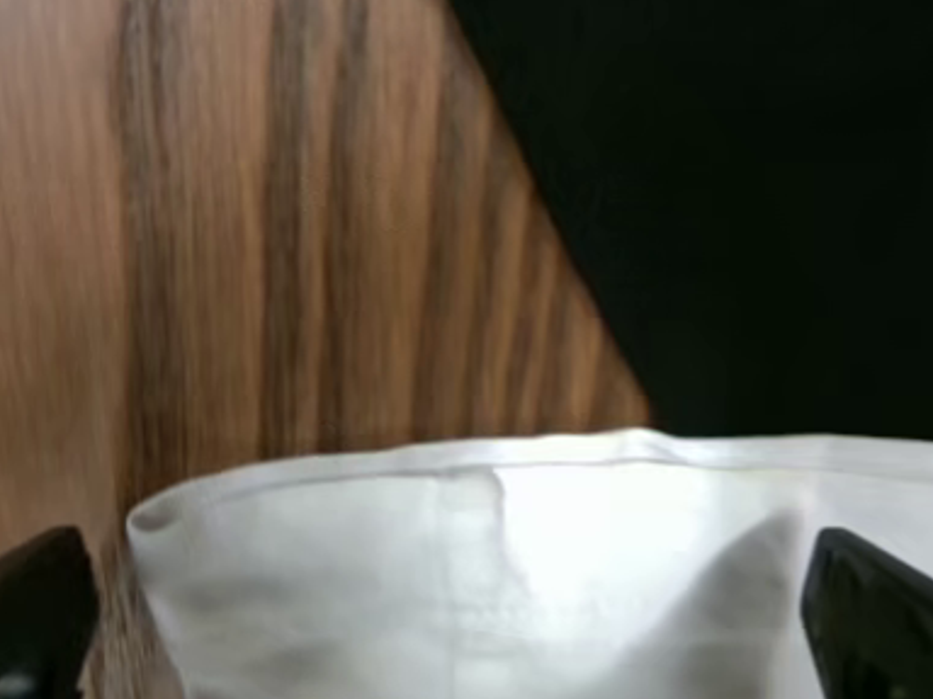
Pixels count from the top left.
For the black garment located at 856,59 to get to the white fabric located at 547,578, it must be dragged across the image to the left.
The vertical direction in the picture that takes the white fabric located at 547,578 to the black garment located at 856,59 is up.
